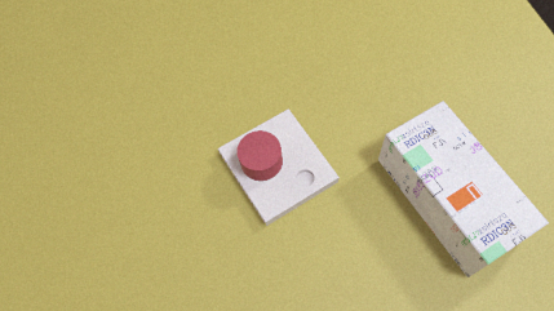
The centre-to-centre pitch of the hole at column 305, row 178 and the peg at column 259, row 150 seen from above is 3.4 cm.
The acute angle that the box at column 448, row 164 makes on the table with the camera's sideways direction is 59°.
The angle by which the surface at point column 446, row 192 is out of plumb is 90°.
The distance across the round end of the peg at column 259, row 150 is 3.0 cm.
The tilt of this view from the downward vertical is 26°.
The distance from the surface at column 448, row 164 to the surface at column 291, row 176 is 10.7 cm.
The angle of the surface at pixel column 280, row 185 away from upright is 90°.
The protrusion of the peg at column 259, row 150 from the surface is 1.9 cm.
